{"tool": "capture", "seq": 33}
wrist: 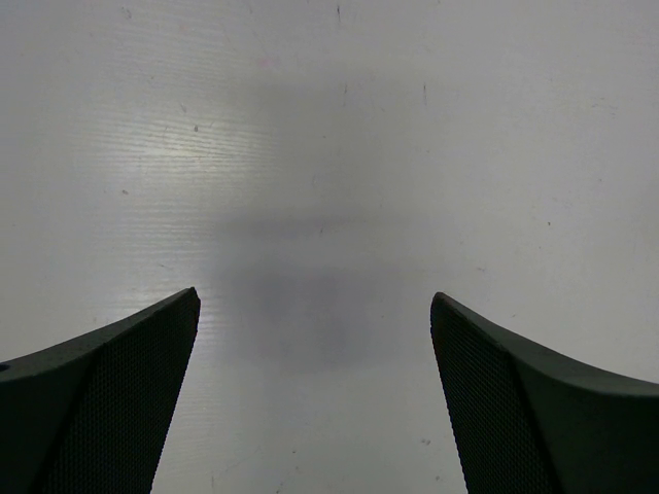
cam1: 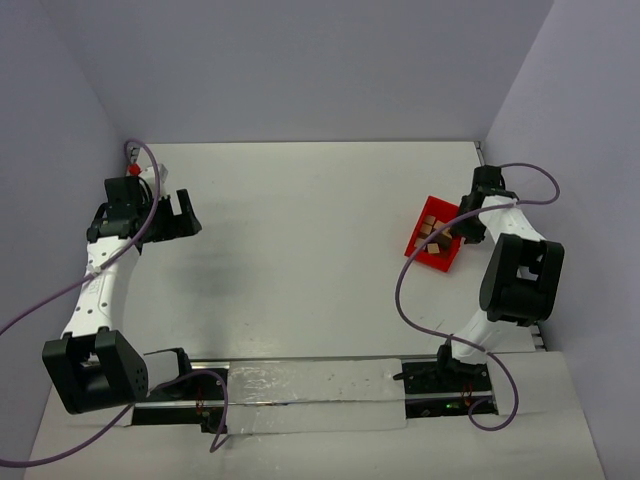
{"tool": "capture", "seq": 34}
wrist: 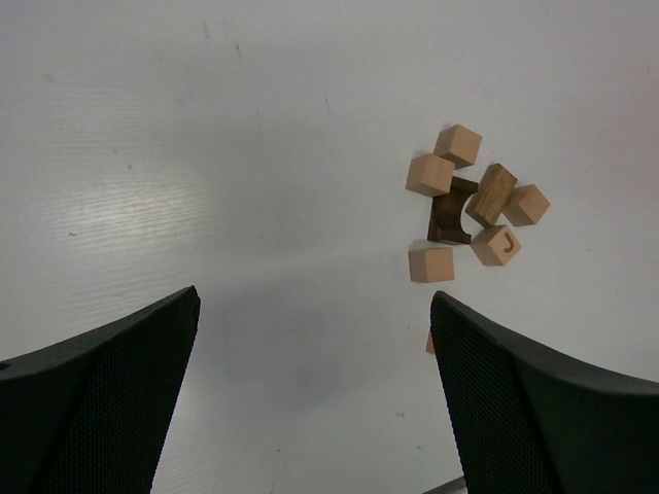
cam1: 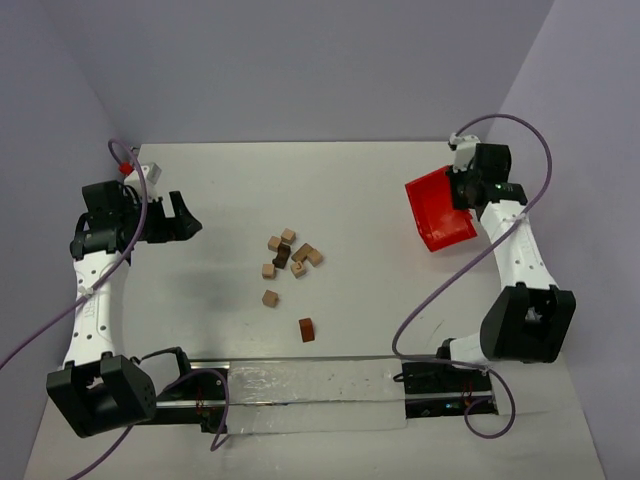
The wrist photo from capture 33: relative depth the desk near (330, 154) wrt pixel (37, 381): 9.2 inches
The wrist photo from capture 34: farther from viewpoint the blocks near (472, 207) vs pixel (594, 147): pixel (594, 147)
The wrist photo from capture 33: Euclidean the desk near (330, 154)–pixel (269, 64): 3.0 inches
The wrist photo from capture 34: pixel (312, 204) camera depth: 14.0 inches
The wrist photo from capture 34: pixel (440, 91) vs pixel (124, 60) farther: pixel (440, 91)
